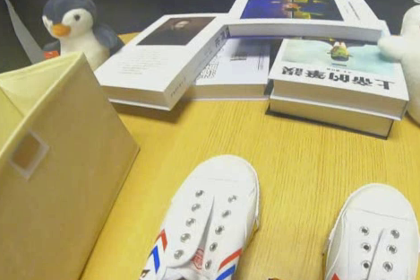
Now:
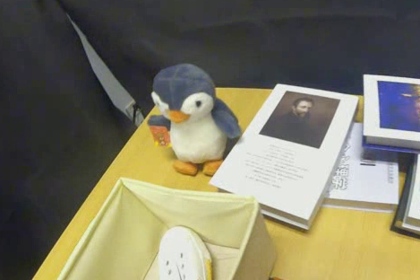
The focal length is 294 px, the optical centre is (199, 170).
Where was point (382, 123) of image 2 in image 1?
[244, 16]
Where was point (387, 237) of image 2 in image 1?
[263, 121]
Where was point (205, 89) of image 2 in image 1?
[84, 6]
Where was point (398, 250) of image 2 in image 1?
[278, 132]
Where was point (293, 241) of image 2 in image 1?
[157, 131]
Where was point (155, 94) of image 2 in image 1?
[45, 18]
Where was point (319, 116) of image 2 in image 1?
[193, 27]
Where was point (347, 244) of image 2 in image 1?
[216, 127]
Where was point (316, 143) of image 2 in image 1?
[184, 42]
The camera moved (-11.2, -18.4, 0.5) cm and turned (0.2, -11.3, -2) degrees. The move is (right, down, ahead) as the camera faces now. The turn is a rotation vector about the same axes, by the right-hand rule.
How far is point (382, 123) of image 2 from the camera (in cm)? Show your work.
Same point in image 1: (244, 16)
Lens distortion: too large to triangulate
Depth by eye ≈ 36.5 cm
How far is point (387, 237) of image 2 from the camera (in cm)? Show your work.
Same point in image 1: (263, 121)
Lens distortion: too large to triangulate
Depth by eye ≈ 35.4 cm
